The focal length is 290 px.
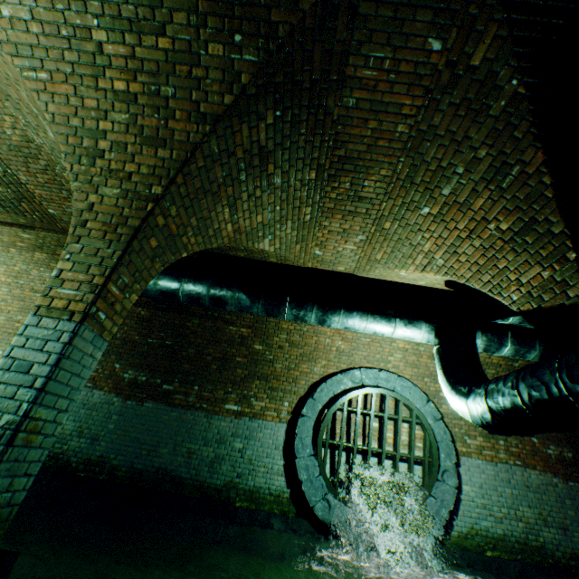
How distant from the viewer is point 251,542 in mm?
5184

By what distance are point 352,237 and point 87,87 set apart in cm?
373

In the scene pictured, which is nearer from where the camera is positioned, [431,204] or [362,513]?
[431,204]

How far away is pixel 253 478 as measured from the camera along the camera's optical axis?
20.1ft

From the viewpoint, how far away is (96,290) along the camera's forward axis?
8.47 feet

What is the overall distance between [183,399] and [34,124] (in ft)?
18.7

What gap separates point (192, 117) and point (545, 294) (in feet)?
13.4

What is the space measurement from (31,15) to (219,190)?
2.18 m

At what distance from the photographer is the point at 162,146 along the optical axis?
114 inches

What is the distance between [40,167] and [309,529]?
794cm

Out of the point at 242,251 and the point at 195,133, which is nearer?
the point at 195,133

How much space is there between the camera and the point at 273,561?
15.8 feet

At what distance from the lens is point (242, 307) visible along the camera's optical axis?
5.42m

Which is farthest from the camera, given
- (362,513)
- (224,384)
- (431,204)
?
(224,384)

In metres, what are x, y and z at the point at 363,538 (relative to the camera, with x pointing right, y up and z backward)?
(1.39, -4.70, -5.46)

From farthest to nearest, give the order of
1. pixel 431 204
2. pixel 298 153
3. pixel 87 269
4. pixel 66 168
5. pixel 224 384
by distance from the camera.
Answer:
1. pixel 224 384
2. pixel 66 168
3. pixel 431 204
4. pixel 298 153
5. pixel 87 269

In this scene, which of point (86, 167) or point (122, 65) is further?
point (86, 167)

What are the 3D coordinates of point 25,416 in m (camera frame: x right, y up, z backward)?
(-1.89, -0.91, -2.07)

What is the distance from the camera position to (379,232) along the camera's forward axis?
14.8 ft

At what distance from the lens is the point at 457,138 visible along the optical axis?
3041 millimetres

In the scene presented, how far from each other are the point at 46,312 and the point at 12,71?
8.83 feet

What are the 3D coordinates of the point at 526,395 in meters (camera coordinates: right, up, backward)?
(2.25, -1.01, -2.76)

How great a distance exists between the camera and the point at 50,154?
4.21m
